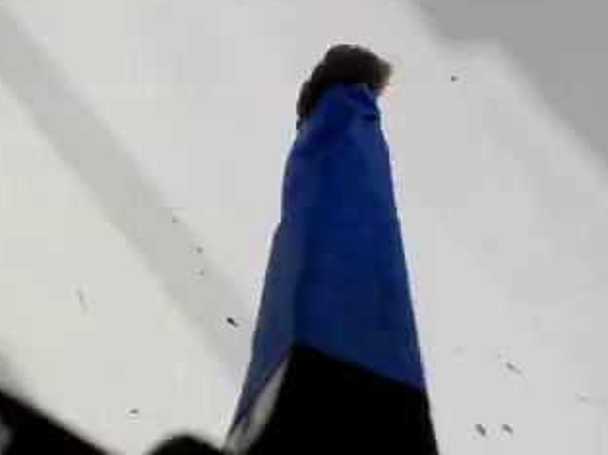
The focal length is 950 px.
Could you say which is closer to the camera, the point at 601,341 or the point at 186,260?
the point at 601,341

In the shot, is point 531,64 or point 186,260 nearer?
point 531,64

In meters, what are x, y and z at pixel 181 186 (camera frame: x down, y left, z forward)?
(-0.014, 0.041, 0.314)

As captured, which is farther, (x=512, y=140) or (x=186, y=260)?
(x=186, y=260)

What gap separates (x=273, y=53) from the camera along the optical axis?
260 mm

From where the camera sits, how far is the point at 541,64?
0.210m

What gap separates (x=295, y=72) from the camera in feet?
0.846

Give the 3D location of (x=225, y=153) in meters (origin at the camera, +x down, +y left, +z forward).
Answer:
(-0.023, 0.024, 0.293)

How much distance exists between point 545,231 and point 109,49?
0.154 m

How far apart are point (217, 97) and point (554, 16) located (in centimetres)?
11.4

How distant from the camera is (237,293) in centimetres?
32.1

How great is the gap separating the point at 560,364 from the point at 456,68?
8.0 cm

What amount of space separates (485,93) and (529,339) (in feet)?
0.218

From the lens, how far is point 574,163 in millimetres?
216

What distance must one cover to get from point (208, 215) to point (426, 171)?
0.306 ft

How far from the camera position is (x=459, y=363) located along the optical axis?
0.266 meters

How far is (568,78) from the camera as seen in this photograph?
0.207m

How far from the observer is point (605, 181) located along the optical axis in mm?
213

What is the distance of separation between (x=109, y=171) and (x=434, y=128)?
0.141 metres

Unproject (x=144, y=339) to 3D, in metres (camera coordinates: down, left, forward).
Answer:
(0.043, 0.061, 0.368)

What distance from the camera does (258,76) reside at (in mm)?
268
